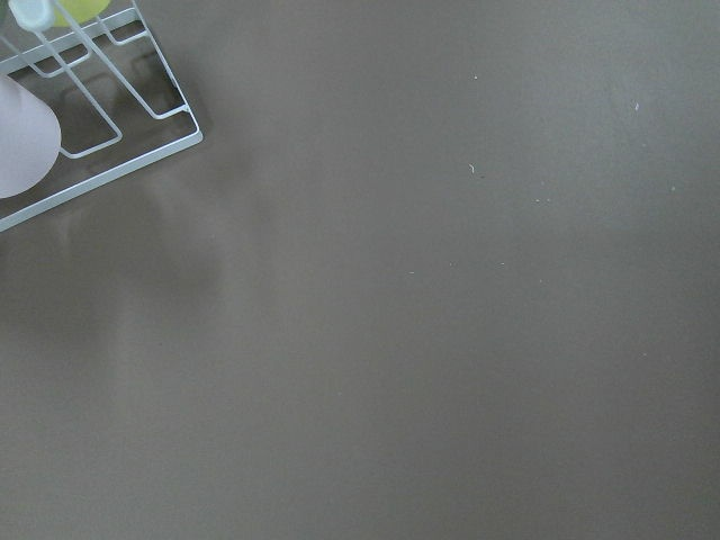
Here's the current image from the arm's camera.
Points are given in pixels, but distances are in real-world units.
Pixel <236, 375> and pixel <167, 102> sit about 235 mm from each other.
Pixel <236, 375> is at a depth of 396 mm.
The z-distance from the camera to pixel <338, 347> is 405 mm.
The z-distance from the camera to pixel <167, 102> is 439 mm.
The z-distance from the camera to pixel <156, 206> is 422 mm.
